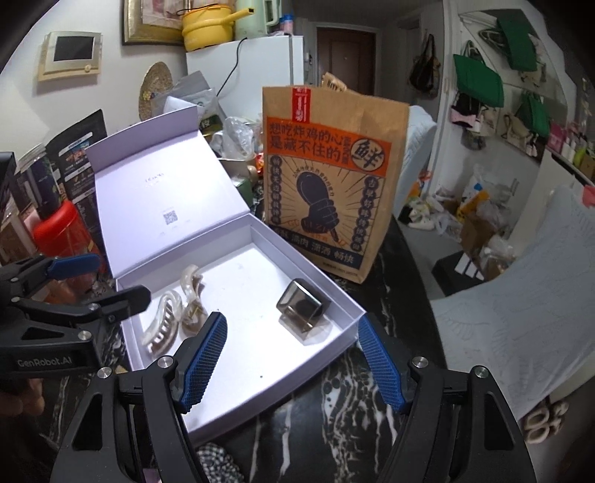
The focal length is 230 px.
point (212, 289) → point (354, 163) length (m):
0.235
depth reading for point (266, 375) (m):
0.212
point (396, 123) vs point (186, 181) nearer:
point (396, 123)
greater camera distance (point (354, 163), point (212, 289)):
point (212, 289)
depth reading for point (320, 293) (m):
0.254
